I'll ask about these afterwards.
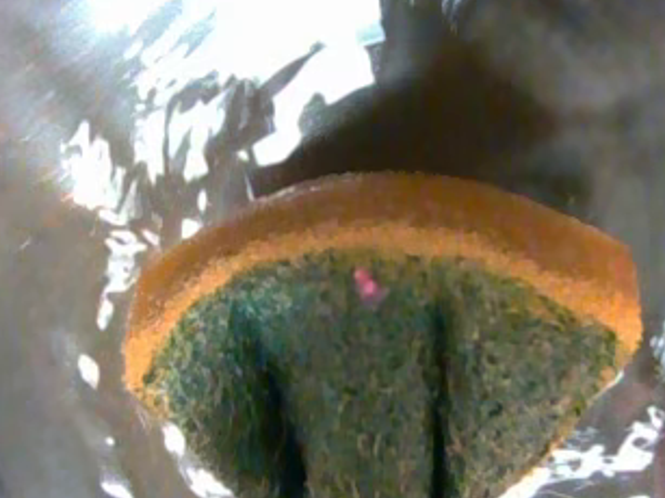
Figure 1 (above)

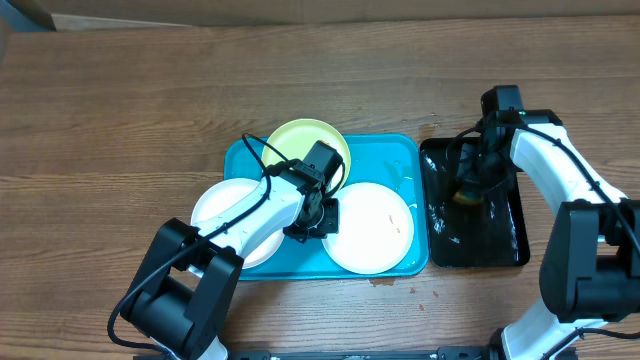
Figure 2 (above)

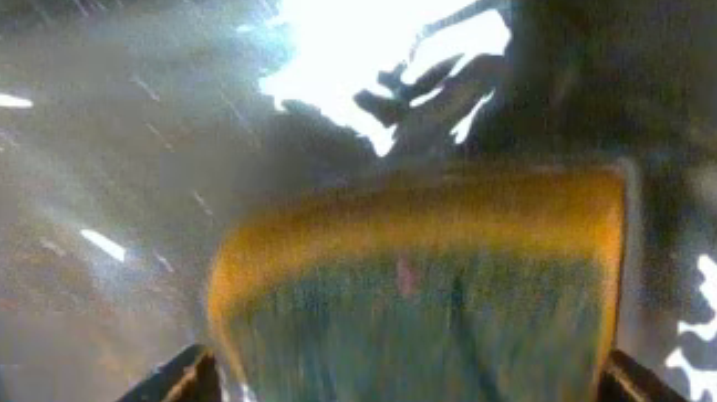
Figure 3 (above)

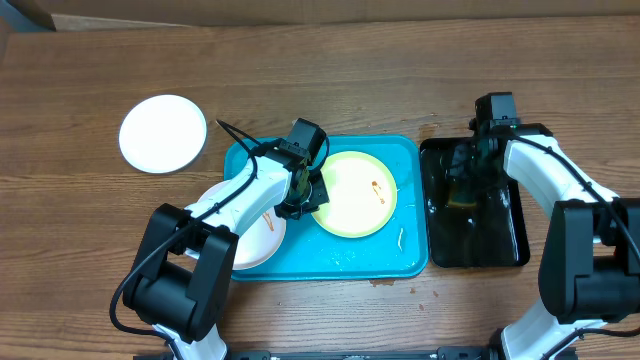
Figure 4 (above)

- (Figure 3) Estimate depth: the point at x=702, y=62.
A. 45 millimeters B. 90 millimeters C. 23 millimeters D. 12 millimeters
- B
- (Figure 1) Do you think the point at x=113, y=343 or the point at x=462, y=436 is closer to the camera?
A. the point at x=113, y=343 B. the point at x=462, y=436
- B
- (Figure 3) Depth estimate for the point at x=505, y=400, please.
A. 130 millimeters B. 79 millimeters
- B
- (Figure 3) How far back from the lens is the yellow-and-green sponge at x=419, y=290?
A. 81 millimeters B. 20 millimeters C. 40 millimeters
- A
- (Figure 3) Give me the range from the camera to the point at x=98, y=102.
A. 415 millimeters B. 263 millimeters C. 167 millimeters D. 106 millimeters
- D
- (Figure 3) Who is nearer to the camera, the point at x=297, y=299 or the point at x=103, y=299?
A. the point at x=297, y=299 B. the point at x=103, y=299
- A
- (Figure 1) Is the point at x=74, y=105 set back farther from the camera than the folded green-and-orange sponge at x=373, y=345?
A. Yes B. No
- A
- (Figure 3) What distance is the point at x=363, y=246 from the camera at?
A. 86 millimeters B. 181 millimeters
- A
